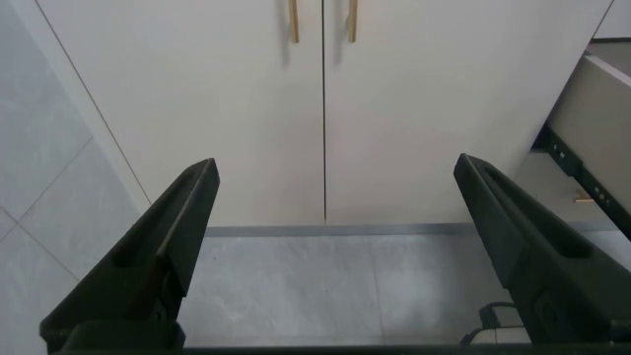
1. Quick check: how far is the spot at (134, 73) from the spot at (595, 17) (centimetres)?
71 cm
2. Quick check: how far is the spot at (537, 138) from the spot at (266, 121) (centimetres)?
53 cm
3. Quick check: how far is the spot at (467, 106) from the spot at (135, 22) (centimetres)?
55 cm
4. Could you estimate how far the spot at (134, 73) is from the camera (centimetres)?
52 cm
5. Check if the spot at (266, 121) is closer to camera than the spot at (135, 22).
no
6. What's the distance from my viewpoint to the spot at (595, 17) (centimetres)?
46 cm
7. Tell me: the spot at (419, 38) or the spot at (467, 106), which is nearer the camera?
the spot at (419, 38)
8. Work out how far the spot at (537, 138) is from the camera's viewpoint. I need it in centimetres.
63 cm
